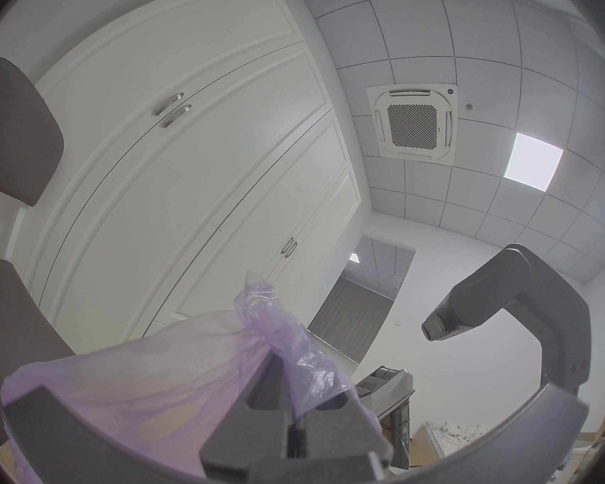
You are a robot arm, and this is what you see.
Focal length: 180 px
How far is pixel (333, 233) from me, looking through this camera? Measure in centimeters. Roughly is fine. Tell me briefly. Depth: 131cm.
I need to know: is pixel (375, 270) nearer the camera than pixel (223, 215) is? No
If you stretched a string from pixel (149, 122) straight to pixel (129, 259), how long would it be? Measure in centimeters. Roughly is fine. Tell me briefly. Straight line: 42cm.
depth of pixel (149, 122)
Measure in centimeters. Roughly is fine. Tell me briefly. About 37cm.
